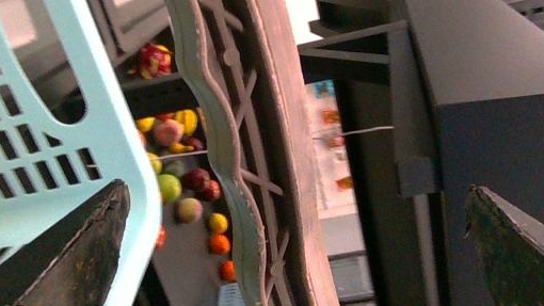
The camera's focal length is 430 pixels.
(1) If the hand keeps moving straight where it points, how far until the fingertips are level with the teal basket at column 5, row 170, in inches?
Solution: 5.8 inches more.
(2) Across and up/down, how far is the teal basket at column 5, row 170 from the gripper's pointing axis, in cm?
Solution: Move the gripper 17.8 centimeters left and 10.7 centimeters down.
